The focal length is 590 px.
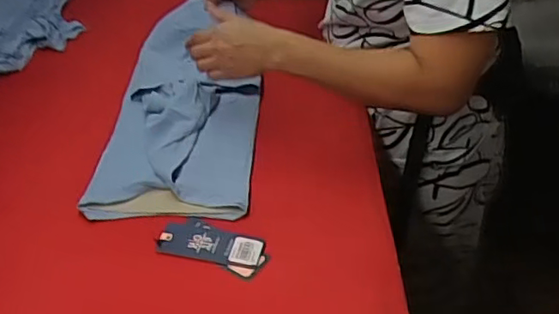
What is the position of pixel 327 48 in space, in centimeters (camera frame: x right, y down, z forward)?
(6.2, -13.8, 75.1)

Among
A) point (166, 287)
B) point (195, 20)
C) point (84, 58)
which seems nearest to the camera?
point (166, 287)

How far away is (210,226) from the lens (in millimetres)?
698

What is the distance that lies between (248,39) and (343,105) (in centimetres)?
17.2

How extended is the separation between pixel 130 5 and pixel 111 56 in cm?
17.6

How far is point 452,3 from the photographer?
66.8 cm

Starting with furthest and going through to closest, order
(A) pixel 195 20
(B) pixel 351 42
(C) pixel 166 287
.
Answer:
(A) pixel 195 20, (B) pixel 351 42, (C) pixel 166 287

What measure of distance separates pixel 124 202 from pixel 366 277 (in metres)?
0.31

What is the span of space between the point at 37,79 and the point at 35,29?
0.11 metres

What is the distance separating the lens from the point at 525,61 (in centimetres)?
120.6

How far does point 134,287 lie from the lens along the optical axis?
2.047ft

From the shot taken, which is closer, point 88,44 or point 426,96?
point 426,96

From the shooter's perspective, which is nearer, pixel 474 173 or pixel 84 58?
pixel 474 173

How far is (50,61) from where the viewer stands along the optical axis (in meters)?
1.05

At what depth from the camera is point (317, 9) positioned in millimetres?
1033

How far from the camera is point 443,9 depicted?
26.61 inches

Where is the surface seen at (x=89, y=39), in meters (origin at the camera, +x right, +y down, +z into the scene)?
(-0.354, -0.218, 1.098)

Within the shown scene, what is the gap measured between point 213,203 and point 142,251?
0.352 ft

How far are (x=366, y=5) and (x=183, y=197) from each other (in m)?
0.34

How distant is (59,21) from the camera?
112.0 centimetres

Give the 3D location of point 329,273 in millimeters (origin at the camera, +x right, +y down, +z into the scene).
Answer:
(56, 129, 653)

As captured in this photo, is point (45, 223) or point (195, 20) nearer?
point (45, 223)

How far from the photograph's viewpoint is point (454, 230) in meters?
0.99
